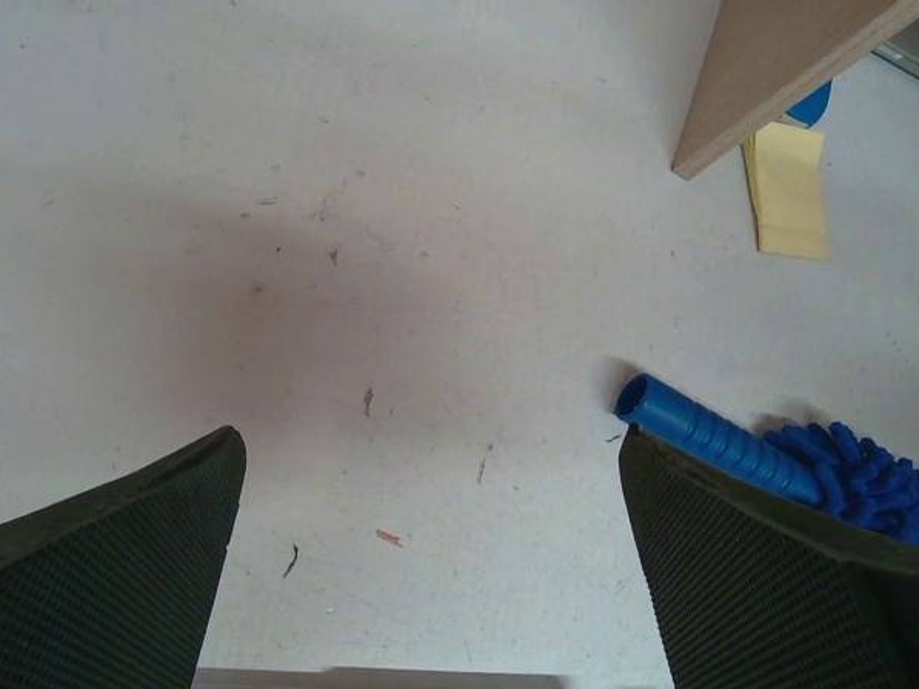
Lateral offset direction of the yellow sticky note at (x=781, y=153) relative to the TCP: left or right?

Right.

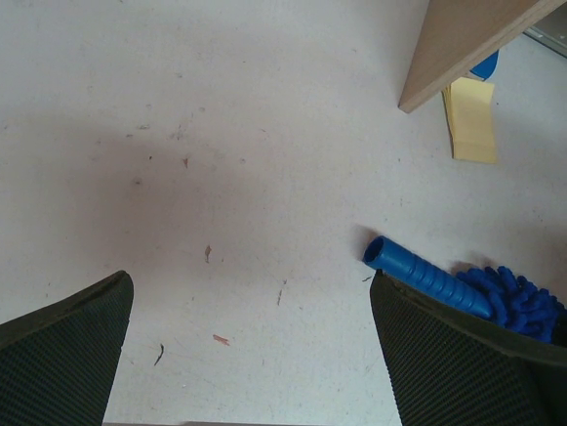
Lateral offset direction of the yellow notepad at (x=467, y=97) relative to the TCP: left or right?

Right.

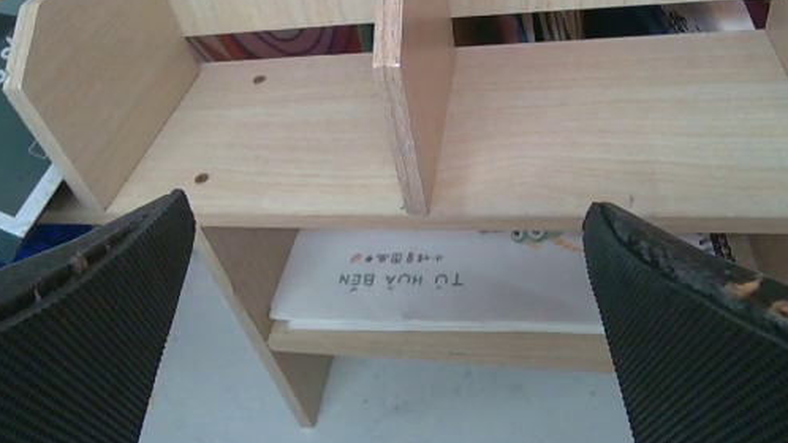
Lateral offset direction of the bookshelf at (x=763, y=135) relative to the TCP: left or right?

Right.

